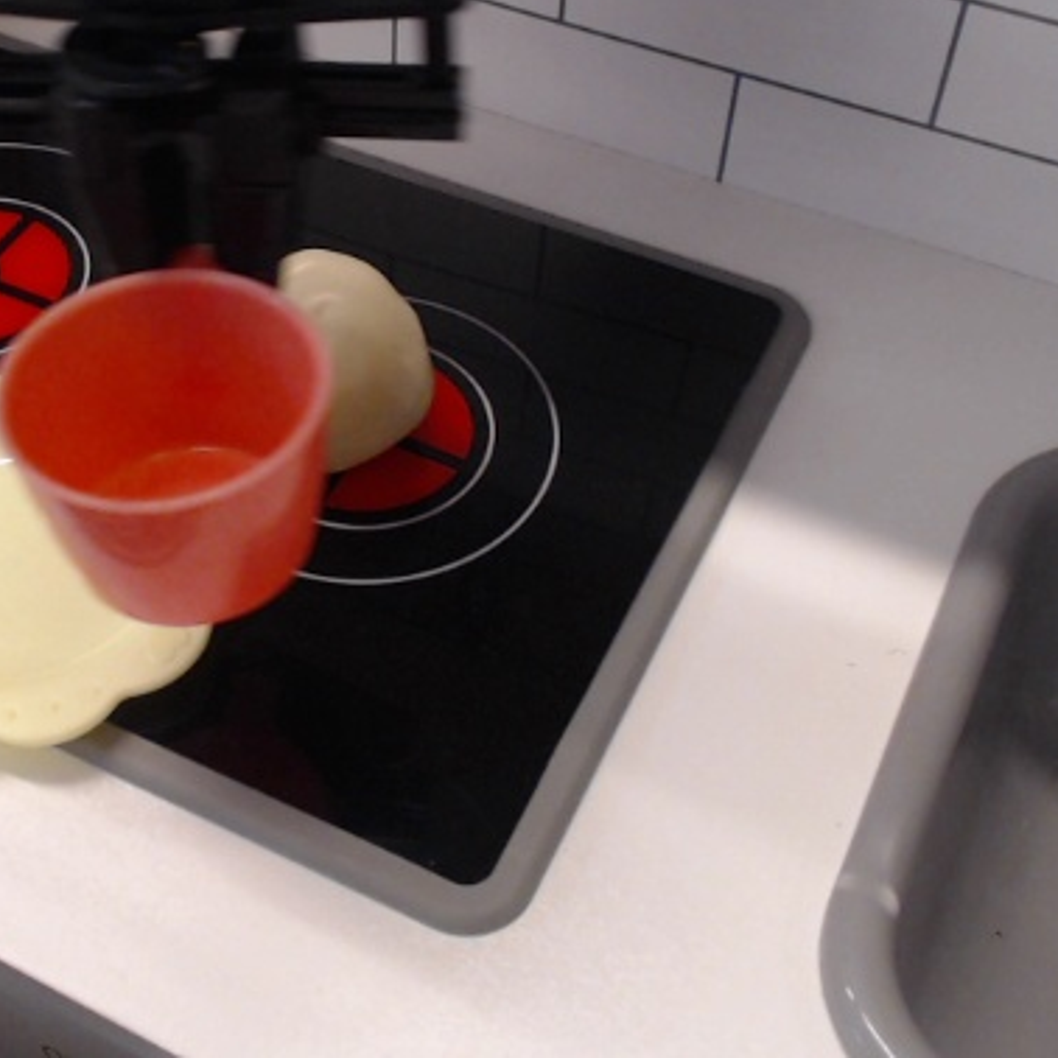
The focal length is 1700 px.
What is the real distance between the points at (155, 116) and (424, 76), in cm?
5.0
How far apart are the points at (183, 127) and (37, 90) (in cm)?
2.7
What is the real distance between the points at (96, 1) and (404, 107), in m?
0.057
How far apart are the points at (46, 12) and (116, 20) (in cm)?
1.3
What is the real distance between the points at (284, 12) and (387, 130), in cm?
3.1
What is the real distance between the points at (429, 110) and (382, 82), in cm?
1.0
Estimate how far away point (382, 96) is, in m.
0.304
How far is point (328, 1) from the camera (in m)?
0.292
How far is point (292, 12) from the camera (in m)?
0.290
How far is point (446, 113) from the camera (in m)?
0.305
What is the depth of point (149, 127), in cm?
31.5
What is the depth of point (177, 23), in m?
0.290
